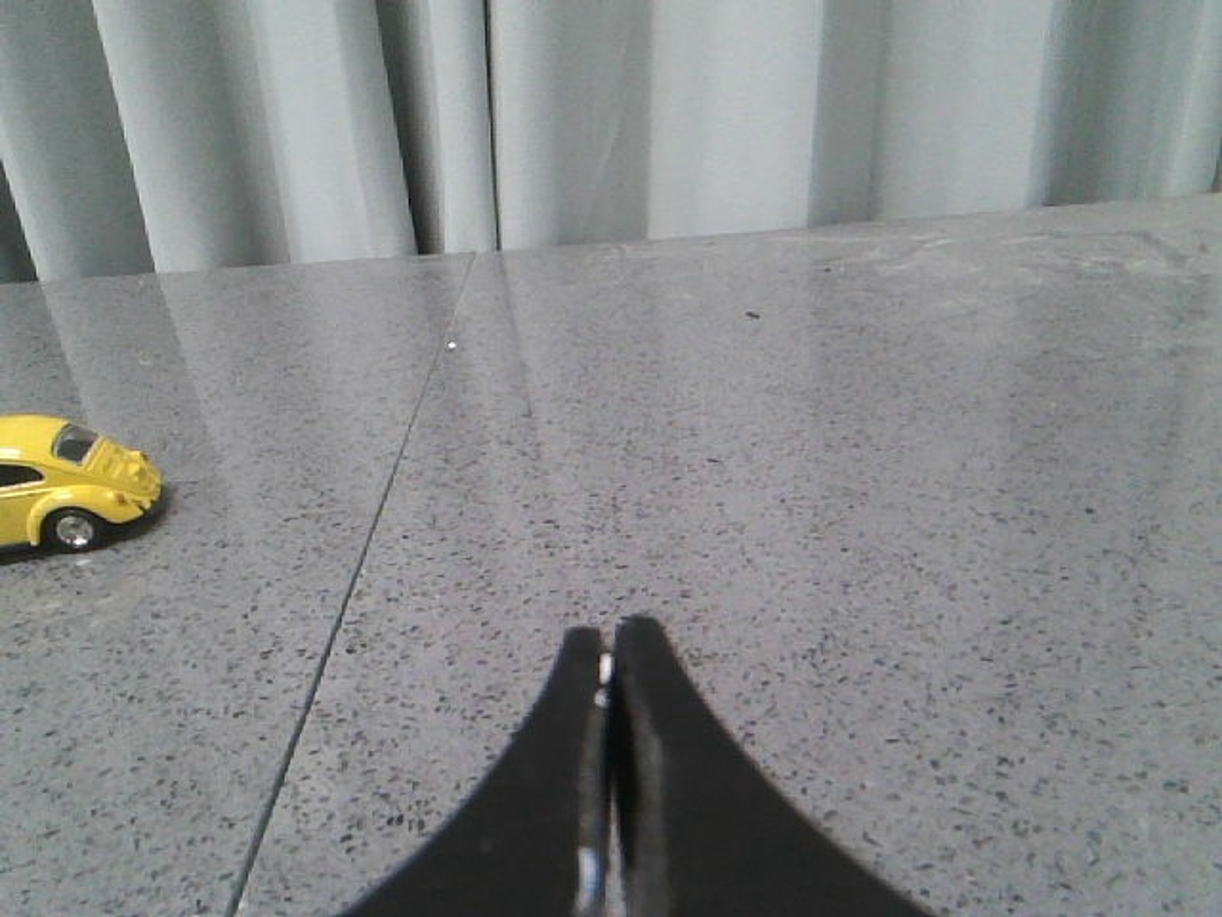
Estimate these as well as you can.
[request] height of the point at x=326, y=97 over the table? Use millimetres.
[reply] 110 millimetres.
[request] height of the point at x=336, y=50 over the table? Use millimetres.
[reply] 138 millimetres.
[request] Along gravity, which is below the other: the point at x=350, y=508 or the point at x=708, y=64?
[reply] The point at x=350, y=508.
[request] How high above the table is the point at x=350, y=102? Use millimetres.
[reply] 106 millimetres.
